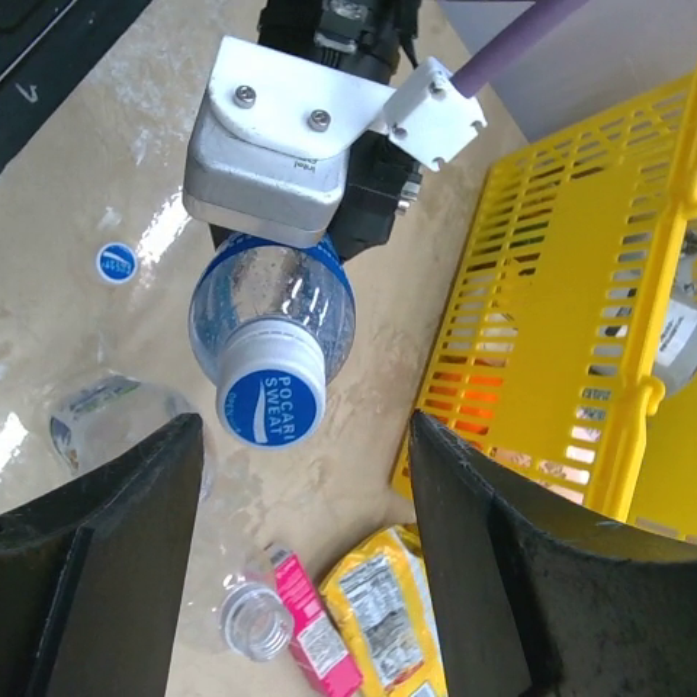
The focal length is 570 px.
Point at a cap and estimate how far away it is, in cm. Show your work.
Position in the image: (273, 366)
Opposite edges: (270, 318), (270, 447)
Size in pixels = 447 - 318 = 129 px
Actual size: about 3.6 cm
Distance from the camera = focal length * actual size / size in pixels = 570 * 3.6 / 129 = 15.9 cm
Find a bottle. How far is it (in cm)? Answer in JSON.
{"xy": [273, 305], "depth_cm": 17.3}
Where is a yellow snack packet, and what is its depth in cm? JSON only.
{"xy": [376, 594], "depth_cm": 52.8}
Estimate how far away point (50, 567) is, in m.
0.063
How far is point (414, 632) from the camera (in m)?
0.566
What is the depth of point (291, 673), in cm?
51.9
